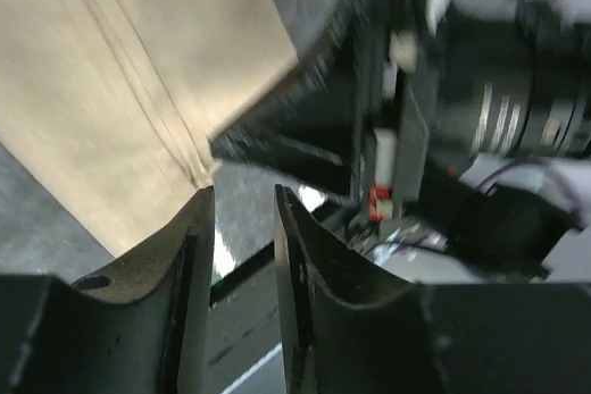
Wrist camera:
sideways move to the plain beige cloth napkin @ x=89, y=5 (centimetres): left: 8
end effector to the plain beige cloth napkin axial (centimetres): 12
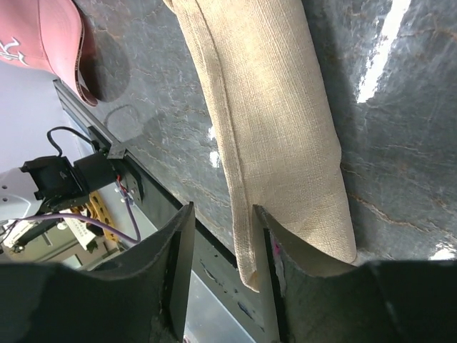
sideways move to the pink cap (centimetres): left: 24
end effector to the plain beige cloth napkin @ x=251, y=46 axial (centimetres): 6
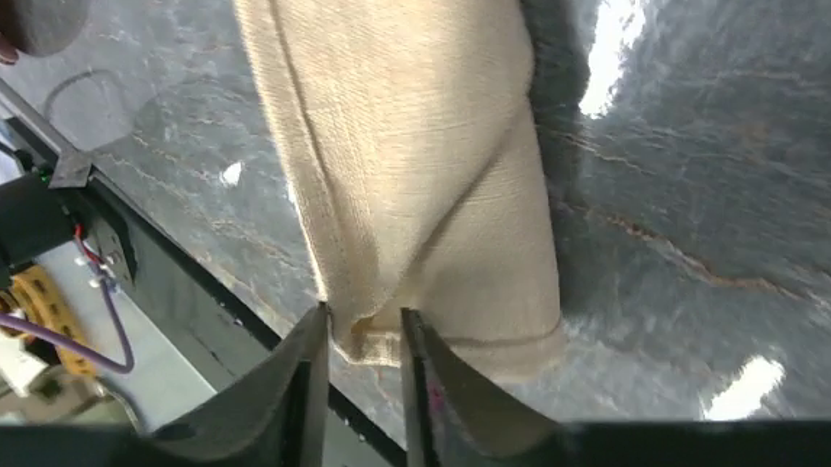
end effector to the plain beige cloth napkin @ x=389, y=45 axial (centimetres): 3
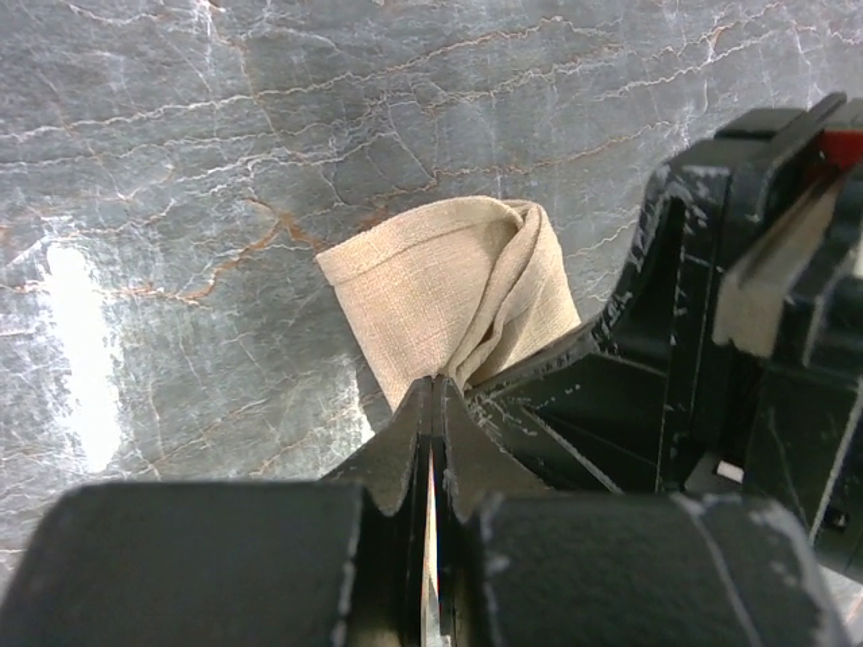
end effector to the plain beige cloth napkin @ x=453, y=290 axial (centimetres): 3
